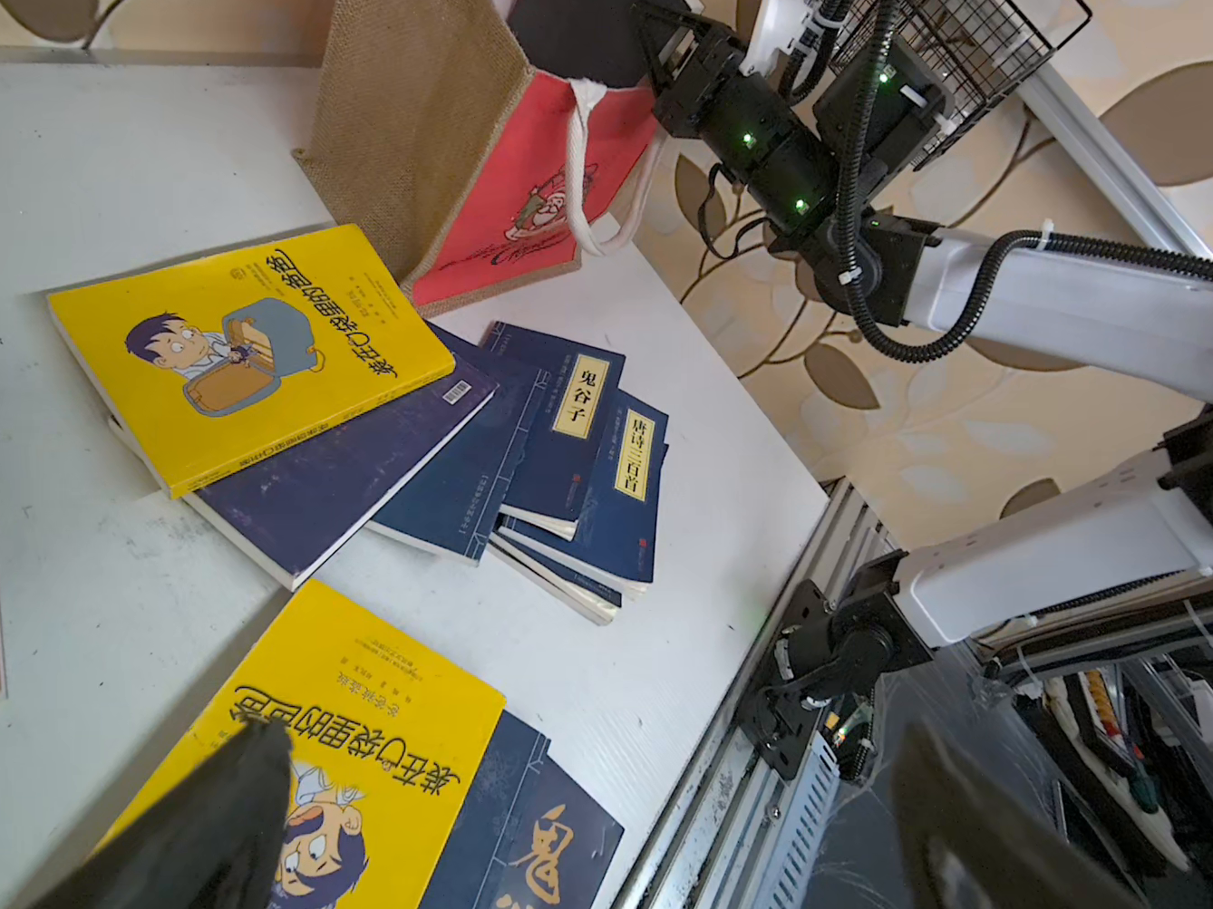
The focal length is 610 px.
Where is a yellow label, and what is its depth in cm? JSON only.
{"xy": [578, 406], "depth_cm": 52.6}
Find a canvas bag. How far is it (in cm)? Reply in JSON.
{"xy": [451, 138], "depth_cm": 46.4}
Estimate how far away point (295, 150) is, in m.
0.557
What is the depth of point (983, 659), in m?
0.772
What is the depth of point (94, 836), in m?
0.281
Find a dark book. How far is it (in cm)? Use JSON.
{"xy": [440, 512], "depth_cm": 42.7}
